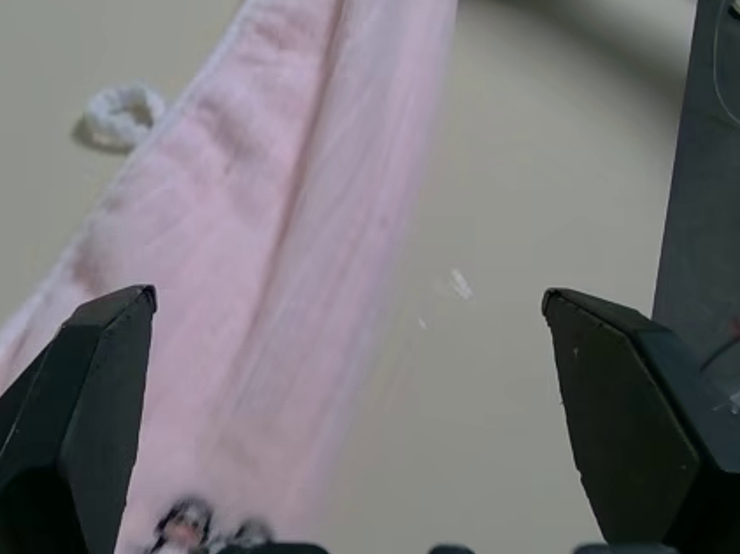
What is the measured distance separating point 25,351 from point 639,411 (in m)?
0.180

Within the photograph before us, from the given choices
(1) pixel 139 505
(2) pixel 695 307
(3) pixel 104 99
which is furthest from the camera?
(2) pixel 695 307

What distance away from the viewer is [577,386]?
11.6 centimetres

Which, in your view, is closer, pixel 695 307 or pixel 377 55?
pixel 377 55

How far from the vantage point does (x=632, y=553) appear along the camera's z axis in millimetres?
68

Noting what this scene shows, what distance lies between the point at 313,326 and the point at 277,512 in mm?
65

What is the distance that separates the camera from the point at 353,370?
0.767 feet

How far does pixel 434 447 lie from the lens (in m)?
0.225

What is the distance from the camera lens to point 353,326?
243 millimetres

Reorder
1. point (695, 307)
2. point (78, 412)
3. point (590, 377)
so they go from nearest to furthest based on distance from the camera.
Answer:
point (78, 412), point (590, 377), point (695, 307)

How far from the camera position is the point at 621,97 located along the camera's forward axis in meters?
0.369

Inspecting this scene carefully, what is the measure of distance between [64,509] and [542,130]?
11.89 inches

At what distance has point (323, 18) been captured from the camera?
351 millimetres

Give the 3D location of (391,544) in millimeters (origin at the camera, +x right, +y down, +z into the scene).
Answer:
(6, 78, 203)

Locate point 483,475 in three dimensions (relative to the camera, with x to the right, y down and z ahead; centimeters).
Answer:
(3.5, 6.3, 22.3)

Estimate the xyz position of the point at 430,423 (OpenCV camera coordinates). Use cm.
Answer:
(1.9, 4.8, 23.0)

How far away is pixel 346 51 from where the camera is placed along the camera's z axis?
336 mm

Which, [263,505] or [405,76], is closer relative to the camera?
[263,505]

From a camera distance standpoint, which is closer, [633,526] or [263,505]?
[633,526]

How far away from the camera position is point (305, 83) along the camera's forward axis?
0.313m

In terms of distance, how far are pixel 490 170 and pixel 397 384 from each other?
12.1 cm

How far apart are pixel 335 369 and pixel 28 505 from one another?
0.161 meters

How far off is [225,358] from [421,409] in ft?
0.220
